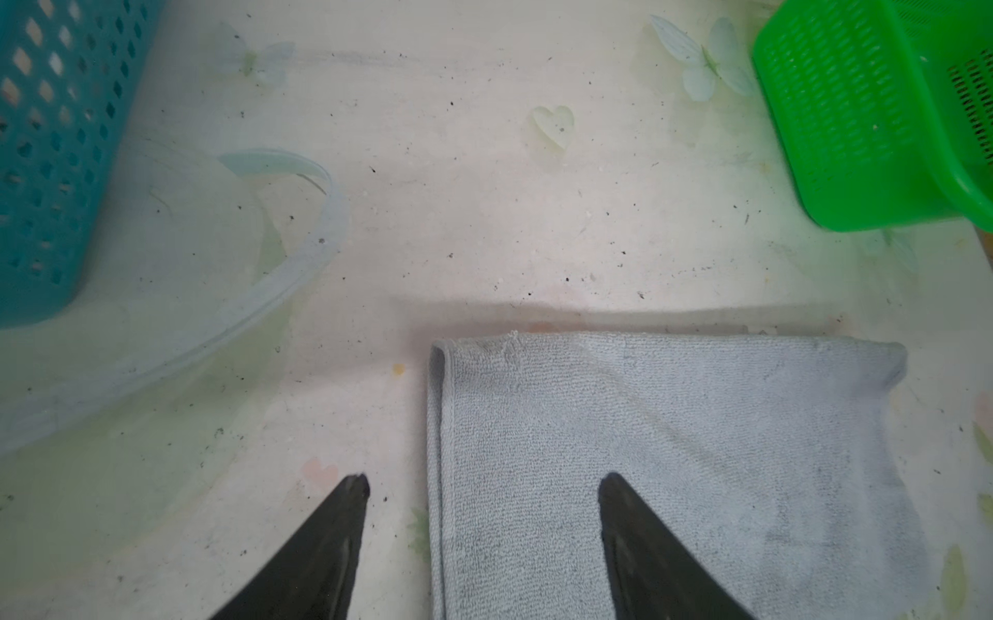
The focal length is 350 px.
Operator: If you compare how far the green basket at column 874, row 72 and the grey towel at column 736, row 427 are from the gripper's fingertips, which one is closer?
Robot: The grey towel
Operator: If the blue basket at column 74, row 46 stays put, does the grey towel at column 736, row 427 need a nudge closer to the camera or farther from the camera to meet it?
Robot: Closer
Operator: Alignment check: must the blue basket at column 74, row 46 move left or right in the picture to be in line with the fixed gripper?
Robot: Right
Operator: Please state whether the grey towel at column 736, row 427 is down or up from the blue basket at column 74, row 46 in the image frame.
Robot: Down
